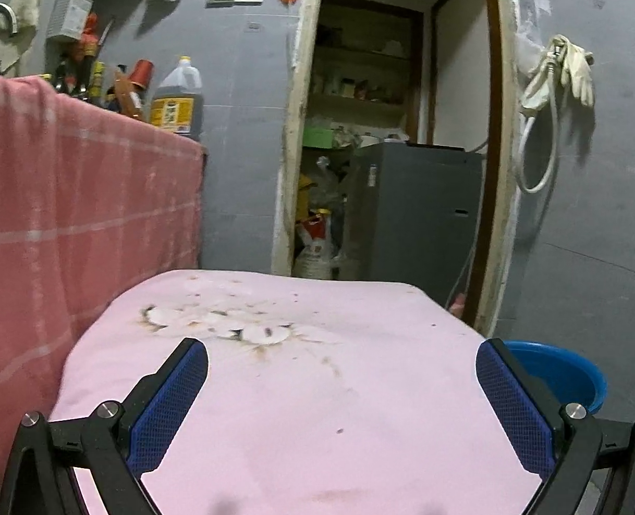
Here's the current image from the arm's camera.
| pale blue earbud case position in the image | can't see any pale blue earbud case |
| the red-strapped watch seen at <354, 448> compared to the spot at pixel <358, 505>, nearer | no red-strapped watch in this image |
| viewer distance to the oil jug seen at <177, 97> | 686 millimetres |
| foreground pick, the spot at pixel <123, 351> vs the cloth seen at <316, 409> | the cloth seen at <316, 409> |
